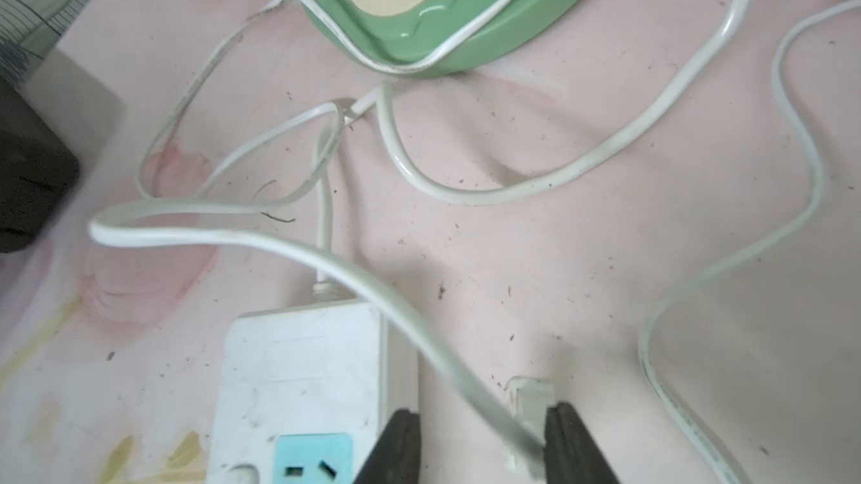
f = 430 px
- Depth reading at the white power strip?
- about 16.3 centimeters
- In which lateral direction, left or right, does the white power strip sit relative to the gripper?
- left
